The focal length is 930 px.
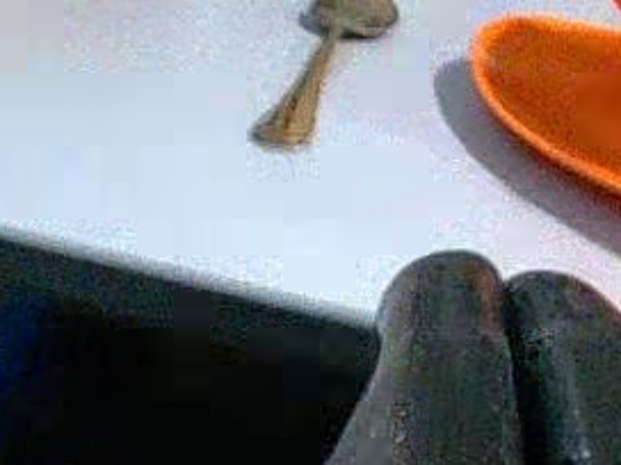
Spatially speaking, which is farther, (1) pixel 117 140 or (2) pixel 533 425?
(1) pixel 117 140

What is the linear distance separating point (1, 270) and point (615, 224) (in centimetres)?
17.2

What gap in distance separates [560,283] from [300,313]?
0.453ft

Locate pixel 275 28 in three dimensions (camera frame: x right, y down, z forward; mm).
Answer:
(-15, -90, 415)

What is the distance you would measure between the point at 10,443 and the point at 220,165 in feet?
2.368

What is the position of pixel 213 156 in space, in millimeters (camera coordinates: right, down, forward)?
(-29, -23, 290)

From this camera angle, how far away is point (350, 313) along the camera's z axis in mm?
219

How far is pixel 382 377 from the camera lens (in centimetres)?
7.4

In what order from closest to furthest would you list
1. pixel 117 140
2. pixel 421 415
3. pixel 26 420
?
1. pixel 421 415
2. pixel 117 140
3. pixel 26 420

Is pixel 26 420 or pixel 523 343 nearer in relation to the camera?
pixel 523 343

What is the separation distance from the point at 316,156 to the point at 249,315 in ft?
0.287

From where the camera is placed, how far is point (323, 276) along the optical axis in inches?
9.14

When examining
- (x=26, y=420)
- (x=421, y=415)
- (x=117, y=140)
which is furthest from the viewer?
(x=26, y=420)

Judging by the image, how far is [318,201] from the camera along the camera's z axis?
0.886ft

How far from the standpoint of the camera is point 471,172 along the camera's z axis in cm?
29.8

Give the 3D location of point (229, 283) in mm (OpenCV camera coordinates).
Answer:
(-19, 12, 225)

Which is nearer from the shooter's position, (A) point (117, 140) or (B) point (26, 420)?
(A) point (117, 140)

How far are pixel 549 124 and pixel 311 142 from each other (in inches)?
3.39

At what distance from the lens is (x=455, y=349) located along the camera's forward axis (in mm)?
72

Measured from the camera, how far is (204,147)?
0.297m

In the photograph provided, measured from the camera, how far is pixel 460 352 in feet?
0.236

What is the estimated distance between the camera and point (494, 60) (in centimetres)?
36.2

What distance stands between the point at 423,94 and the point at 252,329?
0.166 meters
